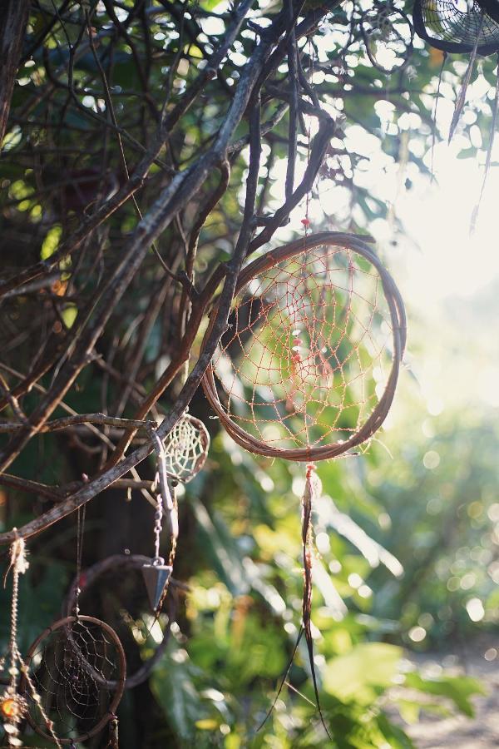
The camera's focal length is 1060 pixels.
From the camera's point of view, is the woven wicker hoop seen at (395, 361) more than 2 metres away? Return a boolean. False
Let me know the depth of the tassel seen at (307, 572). 1.38 metres
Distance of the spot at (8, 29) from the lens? 1.42 metres
